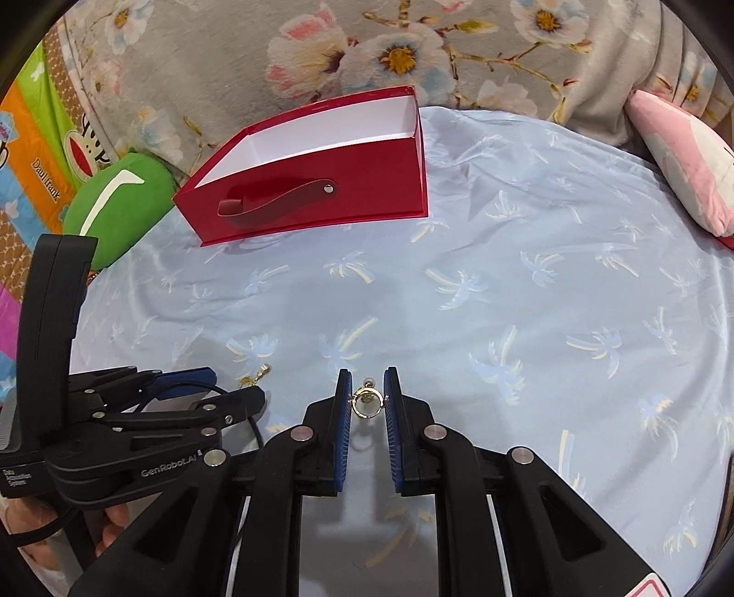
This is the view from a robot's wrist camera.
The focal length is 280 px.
* **viewer distance to the spot at pixel column 223, row 339 (m):** 0.23
* **distance from camera to the spot at pixel column 276, row 81 (m):** 0.41
* **depth of the spot at pixel column 549, row 123 (m):** 0.38
* **camera range to the spot at pixel column 425, row 394 (m):** 0.16
